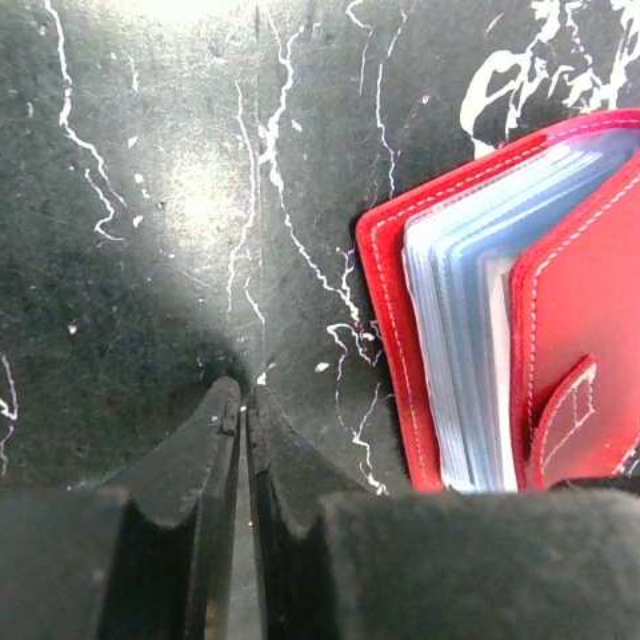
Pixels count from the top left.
Question: Measure the sideways offset of the red card holder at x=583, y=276 from the jaws. No need to be exact.
Answer: Estimate: 7 cm right.

Question: Camera distance of the red card holder? No need to be exact.
Answer: 12 cm or so.

